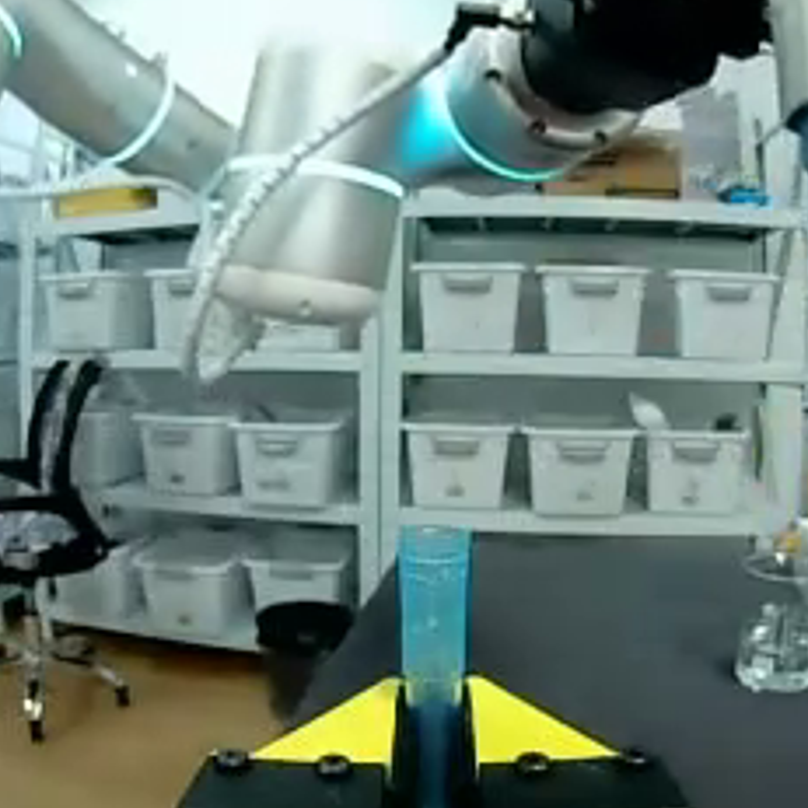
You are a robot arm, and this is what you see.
If the white box at pixel (x=589, y=299) had to be moved to sit on the centre marker, should it go left or right?
Answer:
left
If the white box at pixel (x=589, y=299) were pushed directly toward the centre of the photo, which way would it move in the image, right or left?
Answer:
left
